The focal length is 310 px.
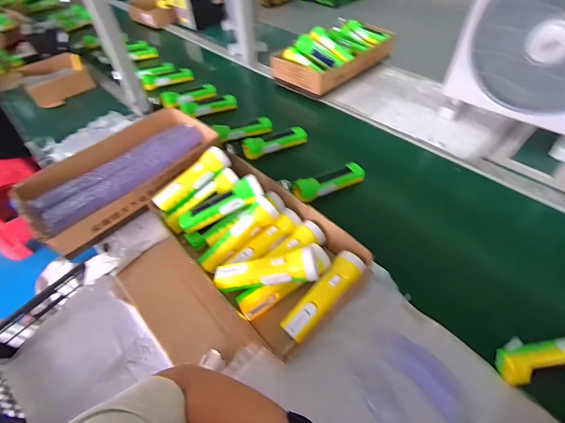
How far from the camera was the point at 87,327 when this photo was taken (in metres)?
1.01

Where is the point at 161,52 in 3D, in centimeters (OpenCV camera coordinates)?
(-62.8, -82.6, 161.9)

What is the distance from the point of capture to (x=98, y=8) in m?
0.73

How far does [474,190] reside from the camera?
38.20 inches

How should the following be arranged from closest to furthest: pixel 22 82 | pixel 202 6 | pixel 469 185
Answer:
pixel 469 185, pixel 22 82, pixel 202 6

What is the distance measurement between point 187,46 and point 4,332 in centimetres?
148.3

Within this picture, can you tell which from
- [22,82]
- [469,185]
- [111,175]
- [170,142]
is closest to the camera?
[111,175]

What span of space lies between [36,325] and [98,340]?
0.19m

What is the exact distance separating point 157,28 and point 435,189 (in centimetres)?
147.1

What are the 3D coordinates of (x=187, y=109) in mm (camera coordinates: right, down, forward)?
(-278, -300, 915)

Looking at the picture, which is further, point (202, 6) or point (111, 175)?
point (202, 6)

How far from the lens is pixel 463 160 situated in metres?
0.75

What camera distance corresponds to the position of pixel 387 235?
115.4 centimetres

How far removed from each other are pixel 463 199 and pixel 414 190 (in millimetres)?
150

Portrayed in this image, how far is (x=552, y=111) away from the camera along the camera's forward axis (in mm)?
731

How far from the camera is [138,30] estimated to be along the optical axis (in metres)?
1.52

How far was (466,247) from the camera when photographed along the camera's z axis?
1.02m

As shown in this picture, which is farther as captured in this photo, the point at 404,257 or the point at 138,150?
the point at 404,257

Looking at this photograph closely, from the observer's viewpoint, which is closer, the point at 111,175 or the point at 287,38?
the point at 111,175

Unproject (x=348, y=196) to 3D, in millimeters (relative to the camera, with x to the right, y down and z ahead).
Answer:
(246, -57, 1158)

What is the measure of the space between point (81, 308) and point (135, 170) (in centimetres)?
58.8

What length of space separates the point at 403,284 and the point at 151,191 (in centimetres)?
93.3

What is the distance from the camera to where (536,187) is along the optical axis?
677 millimetres
